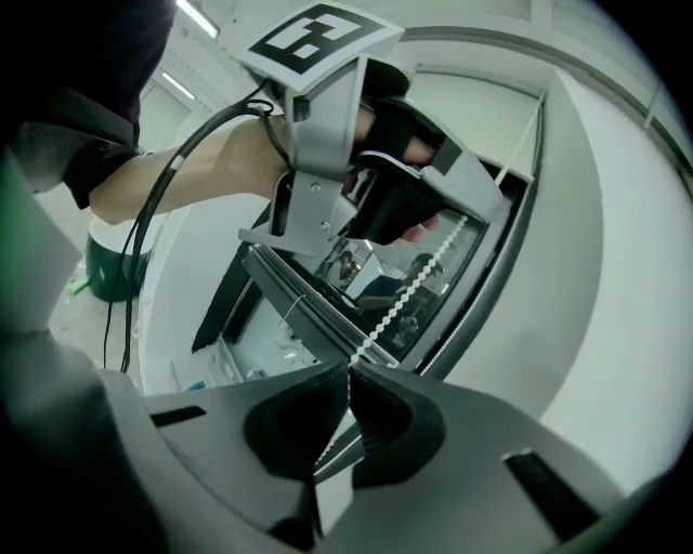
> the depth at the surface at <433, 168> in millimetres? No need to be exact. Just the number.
96
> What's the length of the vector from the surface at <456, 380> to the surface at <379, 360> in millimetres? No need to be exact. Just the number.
168
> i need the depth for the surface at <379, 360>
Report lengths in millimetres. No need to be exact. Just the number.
346
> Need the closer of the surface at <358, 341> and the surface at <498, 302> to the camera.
surface at <498, 302>
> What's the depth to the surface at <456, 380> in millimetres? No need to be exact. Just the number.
257
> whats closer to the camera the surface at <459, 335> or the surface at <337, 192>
surface at <337, 192>
